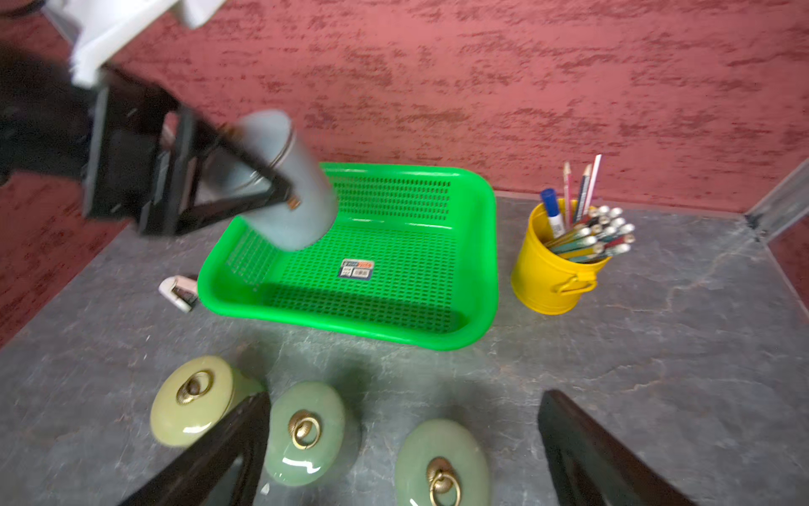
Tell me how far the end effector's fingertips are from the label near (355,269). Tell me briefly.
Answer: The straight-line distance between the gripper tips and the label near (355,269) is 37.5 cm.
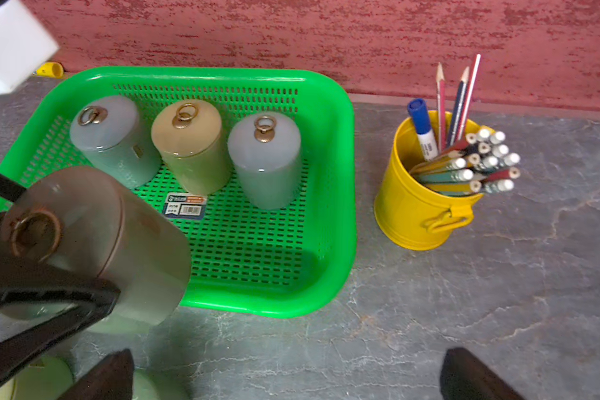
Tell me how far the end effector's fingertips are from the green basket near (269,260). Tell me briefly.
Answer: The straight-line distance between the gripper tips and the green basket near (269,260) is 28.2 cm.
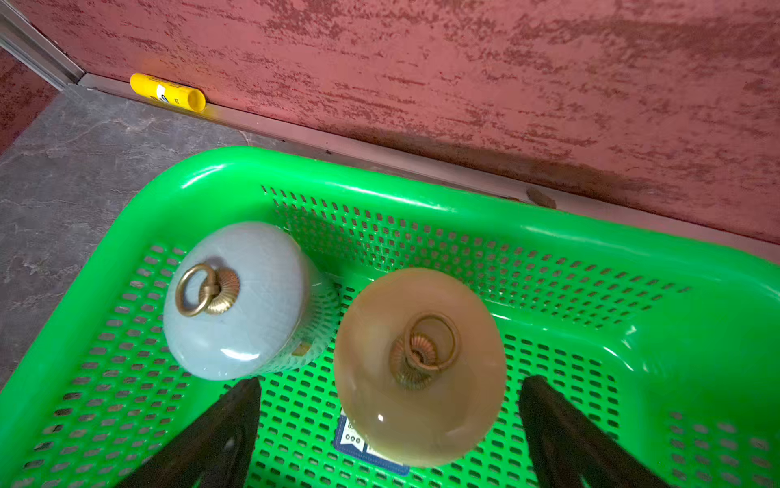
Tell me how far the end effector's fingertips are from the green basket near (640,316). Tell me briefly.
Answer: The straight-line distance between the gripper tips and the green basket near (640,316) is 16.8 cm.
